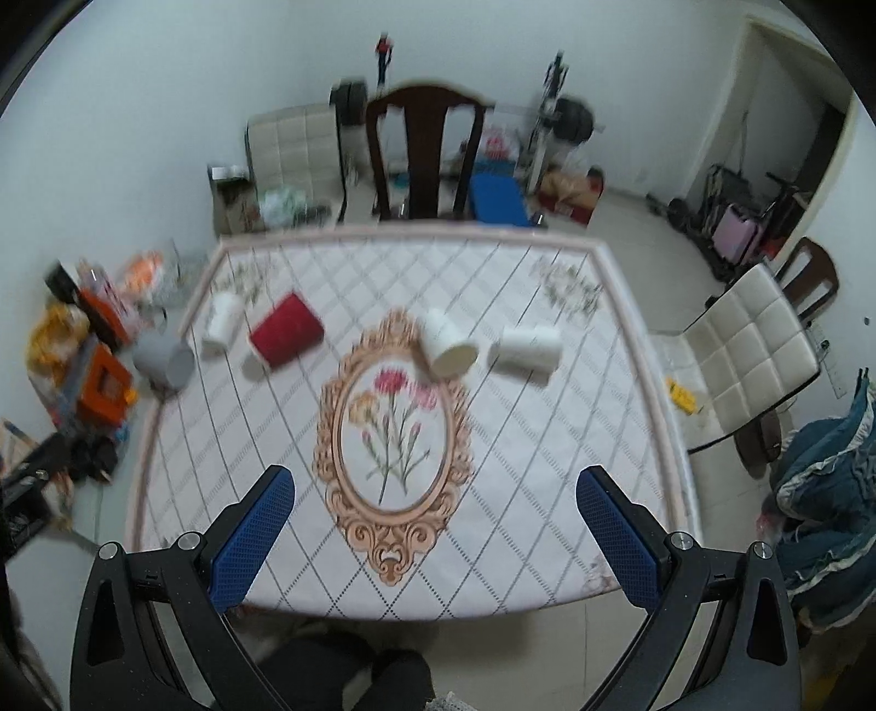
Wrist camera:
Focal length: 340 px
Can the hand, opened 4.4 cm, get around the white paper cup at (448, 351)? Reply YES or NO. Answer: NO.
Estimate the distance from the camera to the white paper cup at (448, 351). I need it in cm. Answer: 45.0 cm.
how long is the thing, the white paper cup at (448, 351)
I need it in cm. Answer: 9.4 cm.
